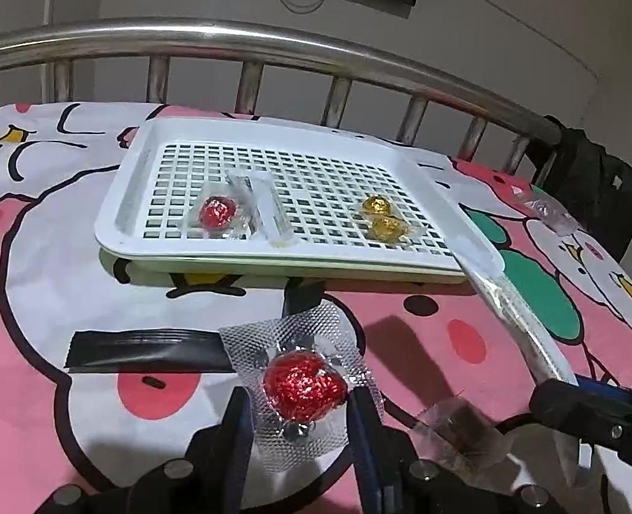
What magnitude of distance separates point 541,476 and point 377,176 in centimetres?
35.4

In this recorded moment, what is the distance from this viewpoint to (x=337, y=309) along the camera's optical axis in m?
0.25

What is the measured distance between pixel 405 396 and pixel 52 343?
206 millimetres

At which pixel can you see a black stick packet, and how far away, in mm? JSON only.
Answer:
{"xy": [149, 351], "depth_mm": 174}

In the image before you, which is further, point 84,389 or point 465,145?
point 465,145

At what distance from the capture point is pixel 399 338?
0.802 ft

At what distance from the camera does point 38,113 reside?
0.39 metres

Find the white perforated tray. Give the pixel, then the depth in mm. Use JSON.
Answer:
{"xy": [134, 185], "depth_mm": 269}

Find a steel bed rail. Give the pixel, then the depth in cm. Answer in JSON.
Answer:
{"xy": [244, 35], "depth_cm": 45.1}

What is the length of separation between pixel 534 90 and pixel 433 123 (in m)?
0.70

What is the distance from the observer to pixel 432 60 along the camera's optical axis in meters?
1.52

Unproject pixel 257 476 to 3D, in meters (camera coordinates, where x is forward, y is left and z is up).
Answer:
(0.147, 0.026, -0.098)

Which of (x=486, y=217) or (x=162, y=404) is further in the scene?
(x=486, y=217)

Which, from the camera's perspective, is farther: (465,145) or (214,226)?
(465,145)

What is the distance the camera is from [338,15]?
133.5 centimetres

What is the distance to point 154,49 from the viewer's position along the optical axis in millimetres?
424

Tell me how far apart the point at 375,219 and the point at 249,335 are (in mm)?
204

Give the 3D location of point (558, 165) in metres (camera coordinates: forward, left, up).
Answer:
(0.721, -0.556, 0.227)

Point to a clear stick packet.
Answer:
(267, 204)

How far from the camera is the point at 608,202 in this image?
75.9cm

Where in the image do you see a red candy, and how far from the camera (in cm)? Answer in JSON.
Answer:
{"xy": [217, 212], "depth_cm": 25.8}

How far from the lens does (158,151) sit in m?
0.36

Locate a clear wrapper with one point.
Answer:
[304,385]
